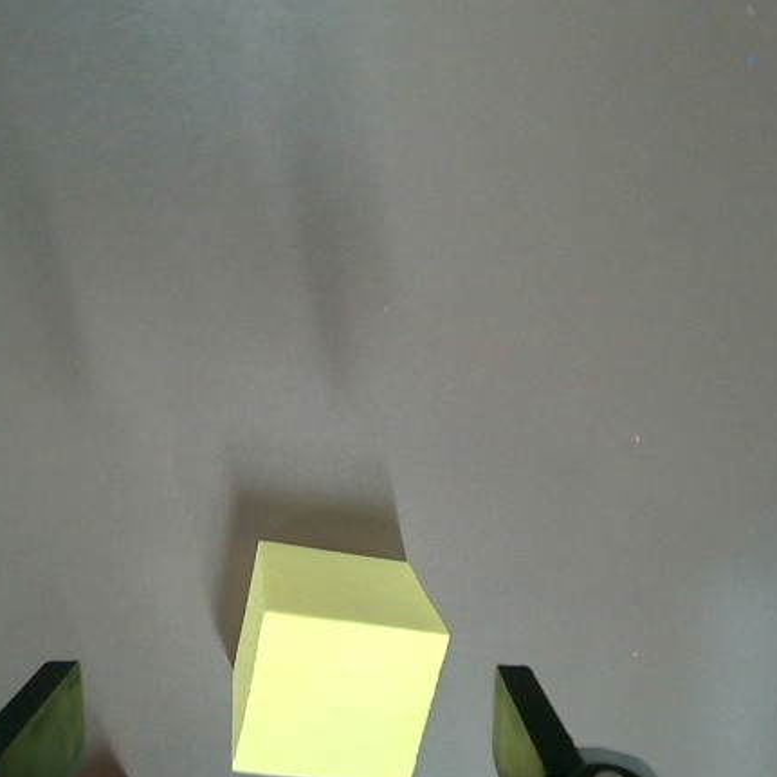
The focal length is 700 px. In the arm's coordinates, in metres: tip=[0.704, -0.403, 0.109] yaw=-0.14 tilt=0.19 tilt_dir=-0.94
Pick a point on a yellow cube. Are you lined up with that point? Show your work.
Yellow cube: at (345, 639)
Spot straight below the gripper: (271, 581)
Offset right in the image ≈ 0.021 m
Offset up in the image ≈ -0.015 m
Image right, in the arm's axes = (cos(yaw), sin(yaw)) = (cos(-0.14), sin(-0.14)) = (0.990, -0.140)
Image up, in the arm's axes = (-sin(yaw), cos(yaw)) = (0.140, 0.990)
Move = offset right × image right + offset up × image up = 0.021 × (0.990, -0.140) + (-0.015) × (0.140, 0.990) = (0.019, -0.018) m
Target = tip + move = (0.704, -0.403) + (0.019, -0.018) = (0.723, -0.421) m
Length of the move = √(0.019² + (-0.018)²) = 0.026 m
Lined up (within 0.02 m)? 0.026 ≥ 0.02, so no
